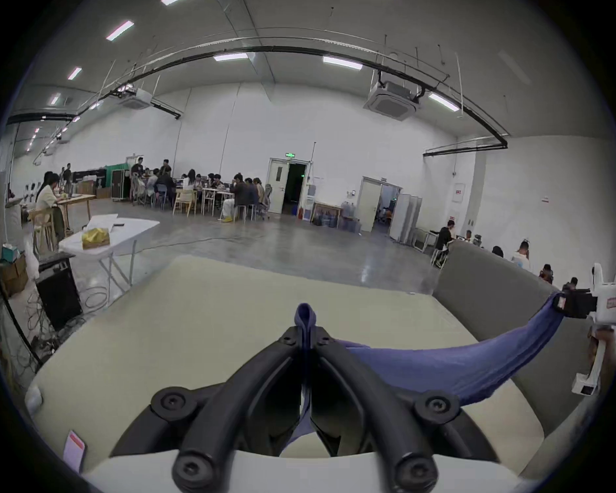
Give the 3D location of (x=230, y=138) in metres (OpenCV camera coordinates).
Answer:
(-3.031, -4.222, 6.097)

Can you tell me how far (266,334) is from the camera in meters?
0.68

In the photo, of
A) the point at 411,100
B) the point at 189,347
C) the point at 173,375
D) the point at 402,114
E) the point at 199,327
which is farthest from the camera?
the point at 402,114

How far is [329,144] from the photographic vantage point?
20.804ft

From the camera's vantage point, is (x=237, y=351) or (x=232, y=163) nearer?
(x=237, y=351)

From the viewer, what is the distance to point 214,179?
5.28 metres

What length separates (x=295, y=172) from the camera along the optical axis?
692.7cm

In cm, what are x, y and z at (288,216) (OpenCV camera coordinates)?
(-76.4, -116.5, 709.7)

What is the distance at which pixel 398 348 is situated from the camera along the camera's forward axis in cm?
69.6

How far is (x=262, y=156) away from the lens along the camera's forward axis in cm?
640.7

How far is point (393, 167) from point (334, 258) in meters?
5.44

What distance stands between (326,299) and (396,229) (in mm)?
6621

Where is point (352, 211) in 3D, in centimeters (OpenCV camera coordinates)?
(164.4, -130.2, 670.1)

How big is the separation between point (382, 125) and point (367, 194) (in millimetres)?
2993

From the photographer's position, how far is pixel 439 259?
4453 millimetres

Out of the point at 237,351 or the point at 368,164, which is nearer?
the point at 237,351

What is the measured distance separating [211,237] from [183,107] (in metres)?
7.27

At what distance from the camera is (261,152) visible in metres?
6.36

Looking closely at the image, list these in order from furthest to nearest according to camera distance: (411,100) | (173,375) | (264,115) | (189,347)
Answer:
(264,115)
(411,100)
(189,347)
(173,375)

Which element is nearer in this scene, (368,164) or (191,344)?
(191,344)

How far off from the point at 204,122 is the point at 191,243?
20.774 ft

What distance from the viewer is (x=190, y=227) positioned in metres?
3.45

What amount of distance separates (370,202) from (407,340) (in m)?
6.92
